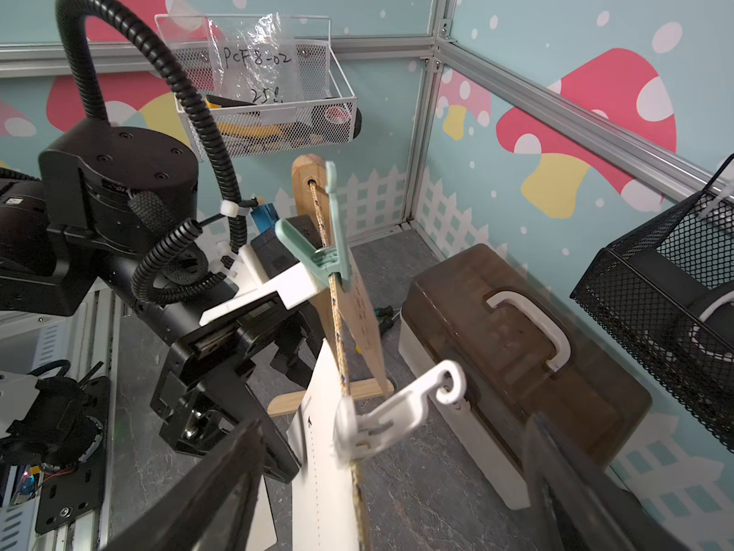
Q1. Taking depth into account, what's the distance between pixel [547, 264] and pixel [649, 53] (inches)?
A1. approx 12.2 in

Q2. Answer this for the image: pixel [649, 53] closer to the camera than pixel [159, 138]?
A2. No

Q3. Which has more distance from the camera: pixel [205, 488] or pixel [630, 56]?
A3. Pixel [630, 56] is more distant.

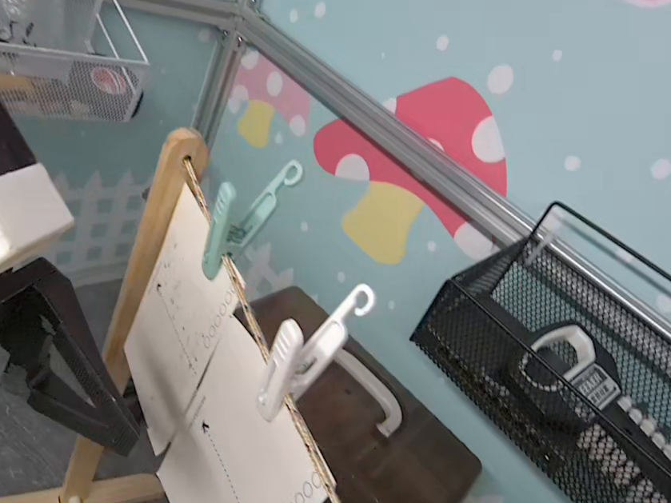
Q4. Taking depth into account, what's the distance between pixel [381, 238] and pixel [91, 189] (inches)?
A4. approx 18.5 in

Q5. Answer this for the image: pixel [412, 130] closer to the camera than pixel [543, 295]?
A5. No

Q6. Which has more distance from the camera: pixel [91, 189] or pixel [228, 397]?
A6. Pixel [91, 189] is more distant.

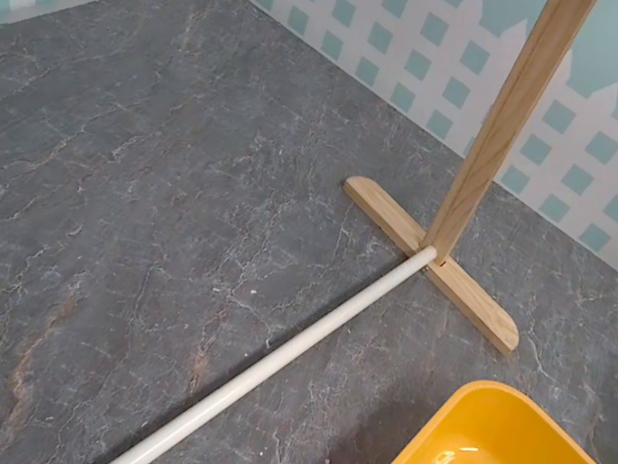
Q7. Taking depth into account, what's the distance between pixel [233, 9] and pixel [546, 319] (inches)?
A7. approx 20.4 in

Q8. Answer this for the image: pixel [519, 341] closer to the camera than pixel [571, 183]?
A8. Yes

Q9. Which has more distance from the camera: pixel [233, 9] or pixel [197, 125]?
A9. Pixel [233, 9] is more distant.

